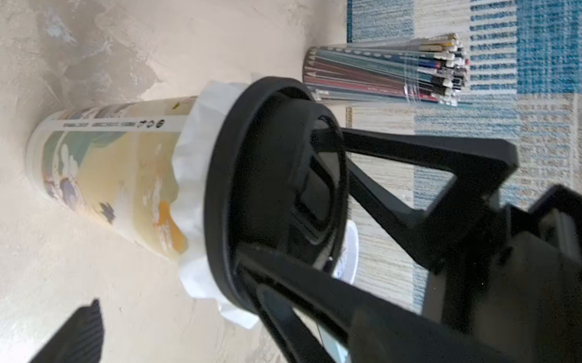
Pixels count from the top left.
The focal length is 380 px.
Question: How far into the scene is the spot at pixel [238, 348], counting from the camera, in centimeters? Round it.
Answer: 45 centimeters

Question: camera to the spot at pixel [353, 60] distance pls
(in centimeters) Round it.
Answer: 52 centimeters

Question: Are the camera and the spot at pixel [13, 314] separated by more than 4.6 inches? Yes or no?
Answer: Yes

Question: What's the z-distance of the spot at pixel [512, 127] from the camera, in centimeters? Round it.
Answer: 65 centimeters

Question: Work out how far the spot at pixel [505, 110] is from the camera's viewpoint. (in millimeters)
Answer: 654 millimeters

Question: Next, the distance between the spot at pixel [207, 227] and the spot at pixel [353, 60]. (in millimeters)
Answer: 435 millimeters

